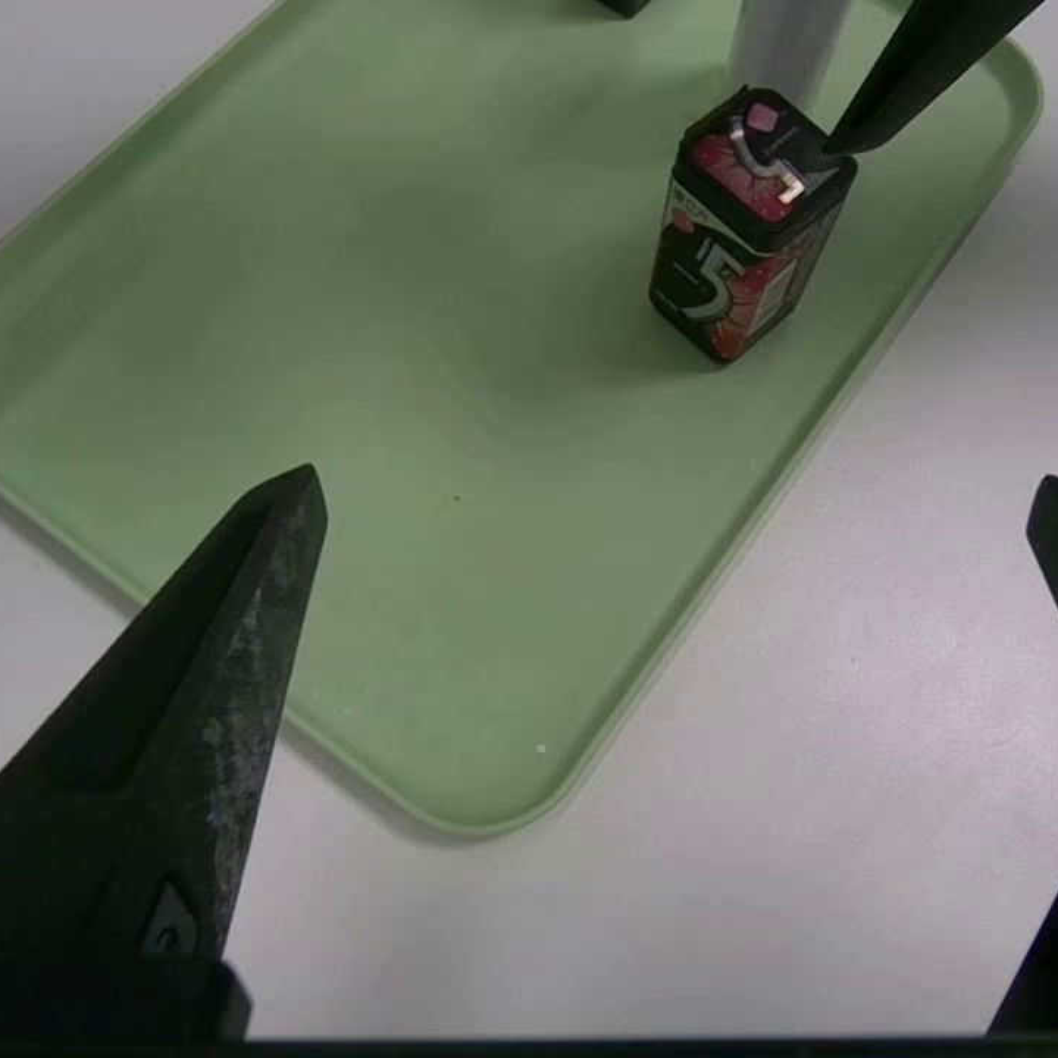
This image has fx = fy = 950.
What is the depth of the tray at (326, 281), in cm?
36.4
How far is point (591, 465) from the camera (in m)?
0.325
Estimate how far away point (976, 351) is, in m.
0.351
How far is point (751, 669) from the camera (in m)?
0.308
